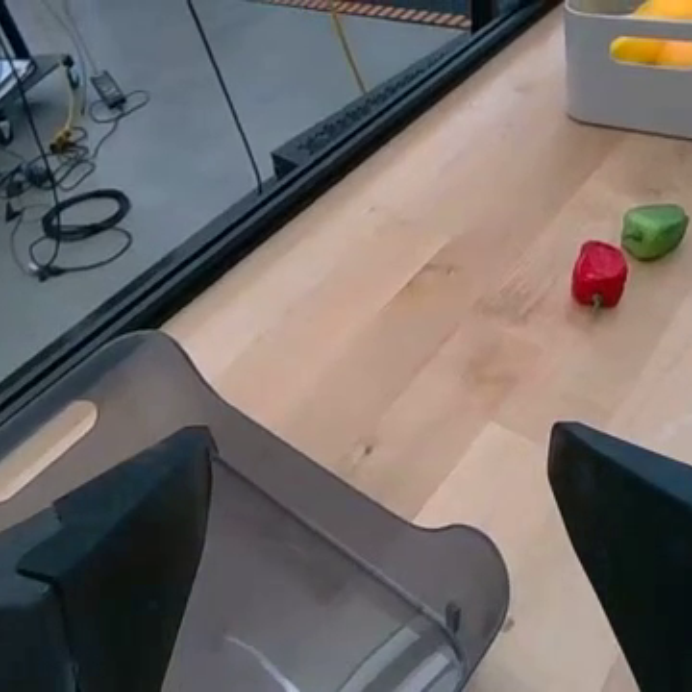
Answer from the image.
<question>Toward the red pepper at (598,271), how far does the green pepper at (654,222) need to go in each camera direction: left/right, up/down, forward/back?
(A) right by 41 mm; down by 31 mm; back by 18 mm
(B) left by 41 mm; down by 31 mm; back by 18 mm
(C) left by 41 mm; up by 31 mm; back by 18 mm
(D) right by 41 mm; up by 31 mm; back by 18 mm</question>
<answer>B</answer>
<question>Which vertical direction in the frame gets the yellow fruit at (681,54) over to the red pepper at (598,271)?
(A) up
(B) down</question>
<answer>B</answer>
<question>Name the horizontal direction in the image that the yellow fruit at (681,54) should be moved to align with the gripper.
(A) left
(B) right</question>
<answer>A</answer>
